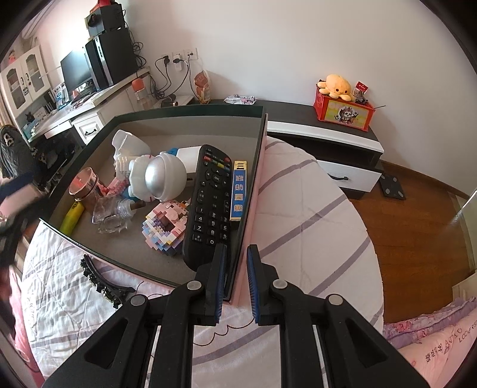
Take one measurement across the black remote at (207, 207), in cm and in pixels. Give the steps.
Physical span ≈ 4.0 cm
Endpoints: (189, 207), (230, 208)
Span in pixels = √((230 − 189)² + (208 − 207)²) = 41 px
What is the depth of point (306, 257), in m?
0.16
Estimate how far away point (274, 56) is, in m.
0.79
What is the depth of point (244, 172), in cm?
19.9
